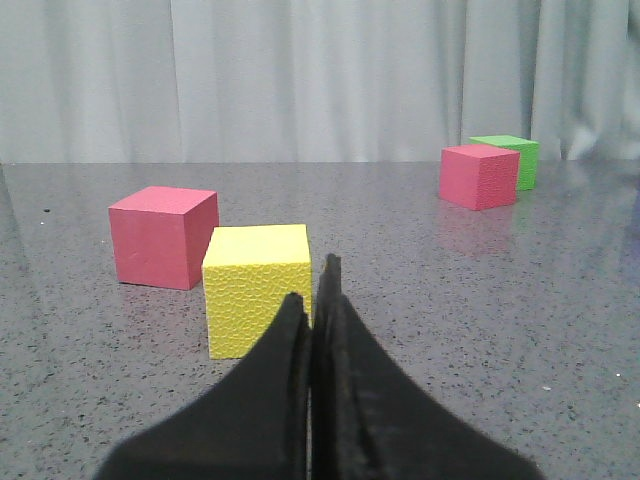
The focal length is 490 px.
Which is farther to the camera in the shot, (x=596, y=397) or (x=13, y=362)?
(x=13, y=362)

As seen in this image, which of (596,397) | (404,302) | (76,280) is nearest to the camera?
(596,397)

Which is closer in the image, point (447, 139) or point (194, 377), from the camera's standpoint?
point (194, 377)

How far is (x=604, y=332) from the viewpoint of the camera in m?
0.312

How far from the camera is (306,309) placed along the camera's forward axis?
278mm

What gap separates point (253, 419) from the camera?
0.063m

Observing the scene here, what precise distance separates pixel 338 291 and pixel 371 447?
0.052 meters

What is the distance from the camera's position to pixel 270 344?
3.48 inches

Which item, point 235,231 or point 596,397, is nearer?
point 596,397

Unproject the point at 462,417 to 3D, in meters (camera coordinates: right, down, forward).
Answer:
(0.069, 0.096, 0.241)

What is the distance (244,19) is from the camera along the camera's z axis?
71.4cm

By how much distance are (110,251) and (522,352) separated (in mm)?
344

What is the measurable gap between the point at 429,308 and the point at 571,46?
1.934ft

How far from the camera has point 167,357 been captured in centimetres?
28.9

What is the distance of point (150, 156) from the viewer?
776 millimetres

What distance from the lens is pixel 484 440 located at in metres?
0.061

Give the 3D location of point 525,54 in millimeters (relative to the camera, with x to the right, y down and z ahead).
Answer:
(302, -244, 732)

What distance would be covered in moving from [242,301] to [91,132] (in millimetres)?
605

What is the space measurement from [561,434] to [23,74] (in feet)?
2.664

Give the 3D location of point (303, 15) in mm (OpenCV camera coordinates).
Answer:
(-24, -294, 714)

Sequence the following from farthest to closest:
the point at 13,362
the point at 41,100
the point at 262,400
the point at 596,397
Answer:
the point at 41,100, the point at 13,362, the point at 596,397, the point at 262,400

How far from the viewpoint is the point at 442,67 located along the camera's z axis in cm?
73.8

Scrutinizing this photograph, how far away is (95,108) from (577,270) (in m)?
0.684
